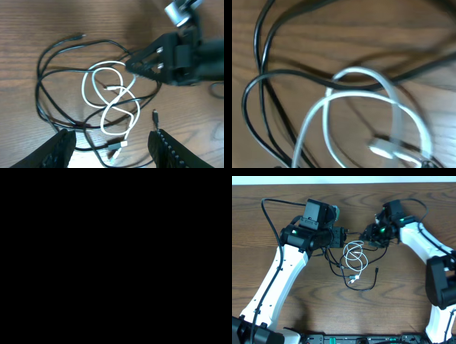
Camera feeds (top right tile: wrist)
> Along the viewing direction, how far away is pixel (317, 80) in millimeters? Just the number.
184
> Compare the depth of pixel (401, 129) and pixel (346, 163); which is closer to the camera?
pixel (401, 129)
> Which has the larger depth value, pixel (322, 122) or pixel (430, 103)?
pixel (322, 122)
> Roughly how far is pixel (346, 163) from pixel (317, 80) in the actual scene in millimeters? Just the number.
71
> which is deeper pixel (449, 84) or pixel (335, 161)
pixel (335, 161)
> How far is it from pixel (430, 103) over to pixel (449, 84) in millimeters? Just the number.
15
> How far apart, point to point, are pixel (401, 129) and pixel (322, 122) in millimeters? Just the number.
75
